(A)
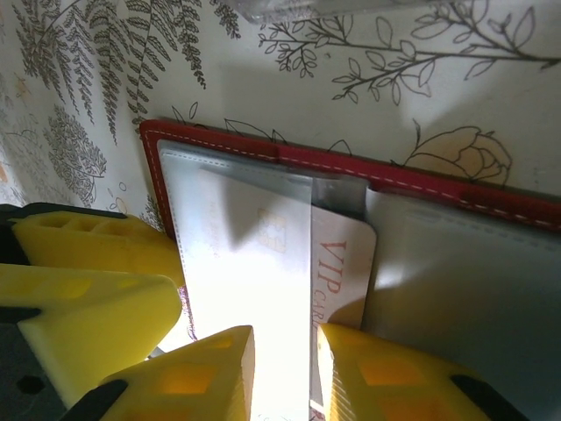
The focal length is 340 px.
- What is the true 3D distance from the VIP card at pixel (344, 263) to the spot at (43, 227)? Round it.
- 11 centimeters
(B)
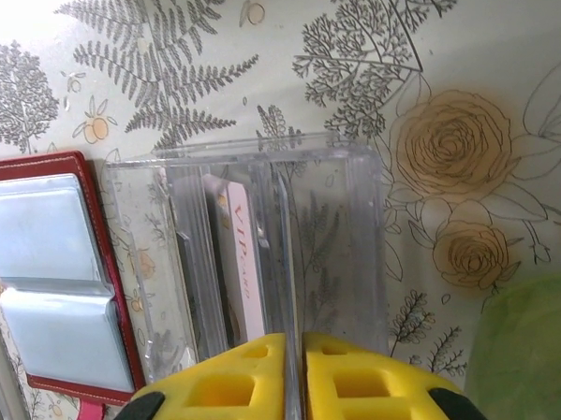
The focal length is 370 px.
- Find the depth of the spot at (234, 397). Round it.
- 7 centimeters
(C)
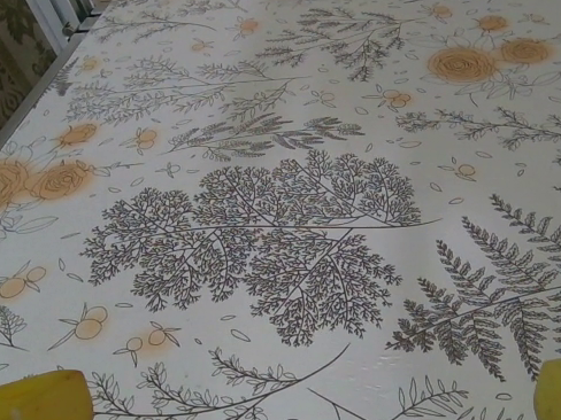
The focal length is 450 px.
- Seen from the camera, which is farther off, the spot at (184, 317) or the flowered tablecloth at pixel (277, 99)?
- the flowered tablecloth at pixel (277, 99)
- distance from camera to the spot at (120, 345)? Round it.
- 18 centimeters
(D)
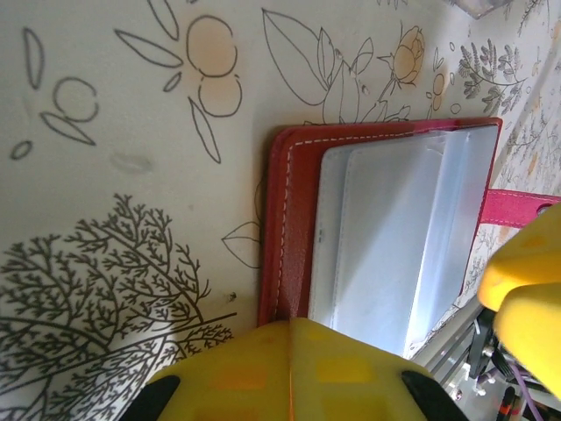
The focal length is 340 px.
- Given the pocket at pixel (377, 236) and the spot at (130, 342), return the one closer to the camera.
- the spot at (130, 342)
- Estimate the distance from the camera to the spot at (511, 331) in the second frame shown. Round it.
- 13 centimeters
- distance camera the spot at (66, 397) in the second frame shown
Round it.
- 26 centimeters
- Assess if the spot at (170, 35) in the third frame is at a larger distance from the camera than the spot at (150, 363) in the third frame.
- yes
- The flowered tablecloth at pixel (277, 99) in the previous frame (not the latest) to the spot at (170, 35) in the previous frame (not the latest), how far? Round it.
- 13 centimeters
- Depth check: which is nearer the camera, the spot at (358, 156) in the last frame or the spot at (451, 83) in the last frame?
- the spot at (358, 156) in the last frame
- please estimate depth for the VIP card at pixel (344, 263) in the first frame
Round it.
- 8 centimeters
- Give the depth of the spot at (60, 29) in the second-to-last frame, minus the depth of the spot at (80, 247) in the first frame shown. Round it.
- 31 centimeters
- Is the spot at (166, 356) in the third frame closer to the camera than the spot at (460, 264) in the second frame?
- no
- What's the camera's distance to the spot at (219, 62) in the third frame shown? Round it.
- 31 centimeters
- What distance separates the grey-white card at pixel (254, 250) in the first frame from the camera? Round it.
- 10 centimeters
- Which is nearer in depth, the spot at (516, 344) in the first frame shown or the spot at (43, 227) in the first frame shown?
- the spot at (516, 344) in the first frame shown
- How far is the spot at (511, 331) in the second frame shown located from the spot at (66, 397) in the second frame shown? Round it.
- 29 centimeters
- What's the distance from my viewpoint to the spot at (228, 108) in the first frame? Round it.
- 9 centimeters
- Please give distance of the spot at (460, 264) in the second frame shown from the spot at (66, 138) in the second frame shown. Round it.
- 20 centimeters
